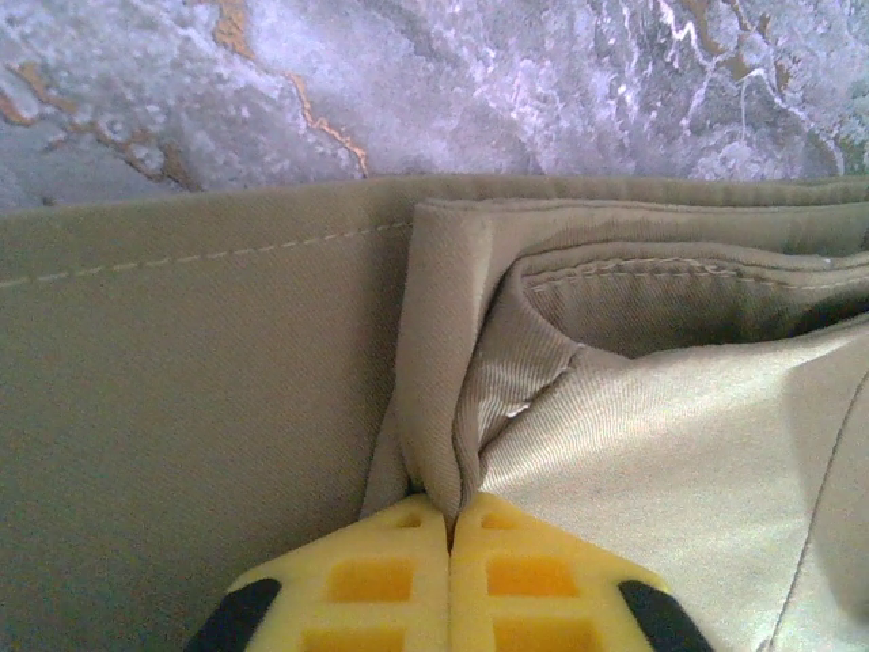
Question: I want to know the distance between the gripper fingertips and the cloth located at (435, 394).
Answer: about 29 mm

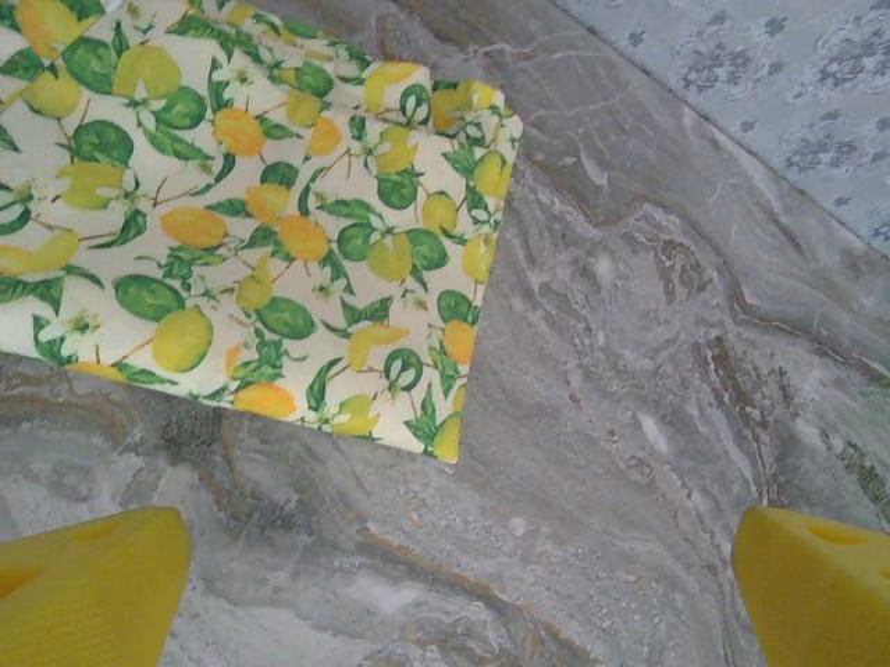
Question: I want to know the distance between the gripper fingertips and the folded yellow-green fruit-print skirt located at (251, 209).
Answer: about 186 mm

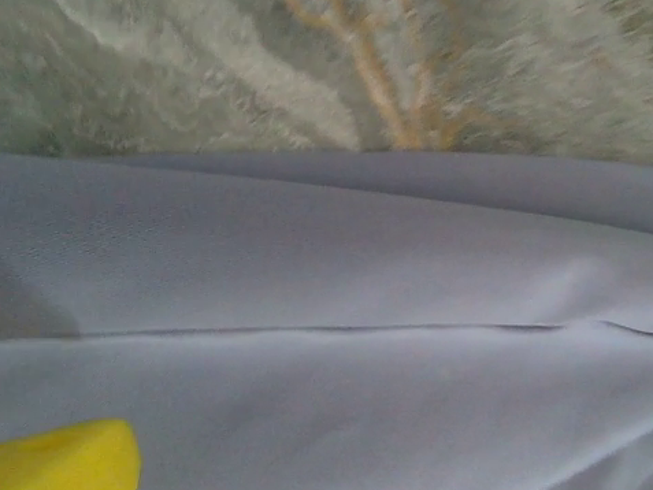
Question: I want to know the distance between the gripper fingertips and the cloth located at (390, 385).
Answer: about 54 mm

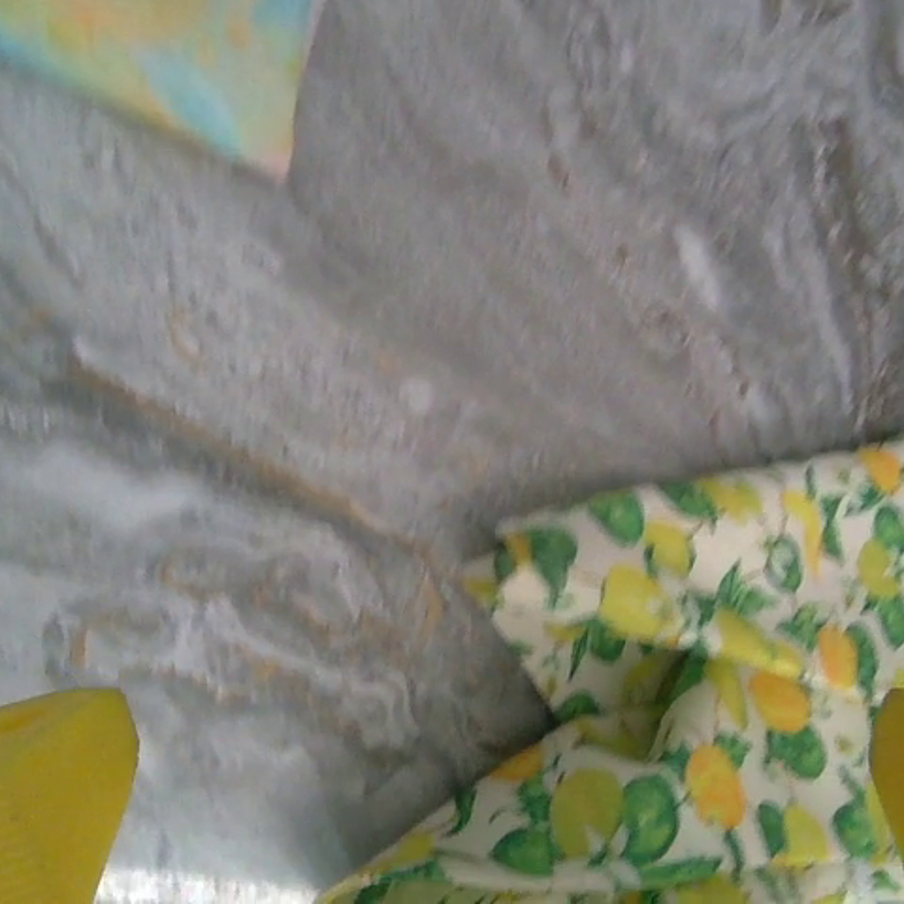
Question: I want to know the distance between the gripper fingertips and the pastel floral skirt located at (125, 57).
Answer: about 149 mm

